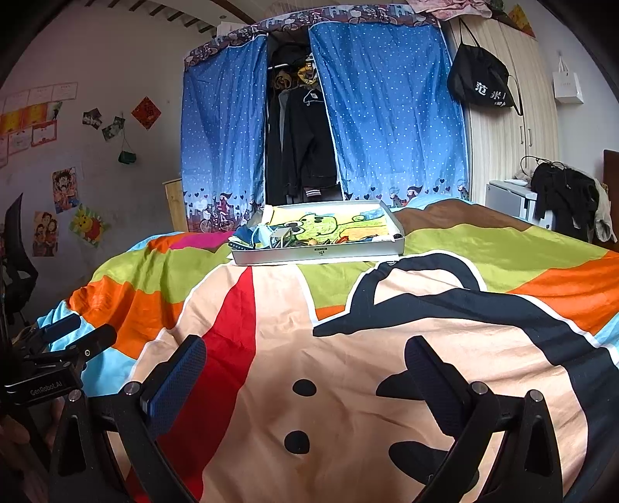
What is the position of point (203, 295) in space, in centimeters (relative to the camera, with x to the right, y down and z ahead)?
(-20.6, 5.2, 44.8)

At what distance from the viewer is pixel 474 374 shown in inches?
8.92

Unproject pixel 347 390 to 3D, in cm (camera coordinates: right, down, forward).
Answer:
(5.5, 15.6, 27.4)

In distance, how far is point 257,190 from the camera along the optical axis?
1.23 meters

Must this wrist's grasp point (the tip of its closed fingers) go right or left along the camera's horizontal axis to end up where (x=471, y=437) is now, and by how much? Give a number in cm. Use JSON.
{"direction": "right", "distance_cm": 4.7}

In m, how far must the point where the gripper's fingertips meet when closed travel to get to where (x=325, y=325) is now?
0.26

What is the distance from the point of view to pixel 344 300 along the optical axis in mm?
388

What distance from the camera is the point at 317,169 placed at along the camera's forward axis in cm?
119.2

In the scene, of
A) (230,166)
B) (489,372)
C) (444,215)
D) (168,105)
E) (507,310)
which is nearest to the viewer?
(489,372)

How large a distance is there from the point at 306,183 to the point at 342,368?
1104 mm

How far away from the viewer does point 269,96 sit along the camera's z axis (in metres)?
1.02

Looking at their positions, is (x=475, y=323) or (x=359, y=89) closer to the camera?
(x=475, y=323)

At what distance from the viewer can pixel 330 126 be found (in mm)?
999

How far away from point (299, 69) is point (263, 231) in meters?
1.07

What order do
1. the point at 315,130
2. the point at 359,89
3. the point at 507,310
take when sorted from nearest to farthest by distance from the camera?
the point at 507,310 → the point at 359,89 → the point at 315,130

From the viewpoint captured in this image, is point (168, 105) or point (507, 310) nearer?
point (507, 310)

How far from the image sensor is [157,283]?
516 mm

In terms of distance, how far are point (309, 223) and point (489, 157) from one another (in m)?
1.05

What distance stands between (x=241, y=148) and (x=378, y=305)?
1.16m

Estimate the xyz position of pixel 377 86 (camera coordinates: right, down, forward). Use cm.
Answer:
(34.6, -88.0, 85.8)

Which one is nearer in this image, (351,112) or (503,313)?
(503,313)

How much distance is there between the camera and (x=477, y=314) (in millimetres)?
298

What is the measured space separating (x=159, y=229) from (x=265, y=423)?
2.67m

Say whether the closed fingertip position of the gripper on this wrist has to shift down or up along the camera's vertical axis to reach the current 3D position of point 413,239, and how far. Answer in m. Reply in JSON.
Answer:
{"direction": "up", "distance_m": 0.102}

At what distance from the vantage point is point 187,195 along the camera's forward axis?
4.434 feet

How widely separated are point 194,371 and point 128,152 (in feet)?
8.78

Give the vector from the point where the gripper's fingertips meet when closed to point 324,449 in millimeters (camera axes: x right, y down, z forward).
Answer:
(19, 147, 62)
